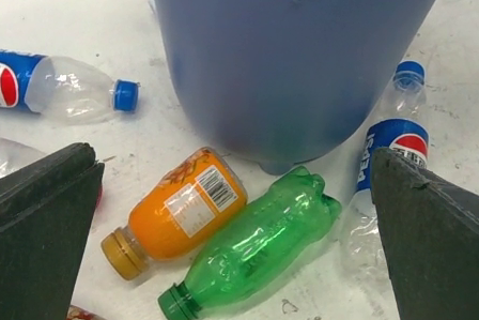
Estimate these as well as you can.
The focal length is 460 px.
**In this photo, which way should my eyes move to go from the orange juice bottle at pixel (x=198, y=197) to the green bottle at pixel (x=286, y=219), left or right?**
Right

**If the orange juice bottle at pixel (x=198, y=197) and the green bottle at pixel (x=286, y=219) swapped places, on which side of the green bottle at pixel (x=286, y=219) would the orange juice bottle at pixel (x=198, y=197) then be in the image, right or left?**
Right

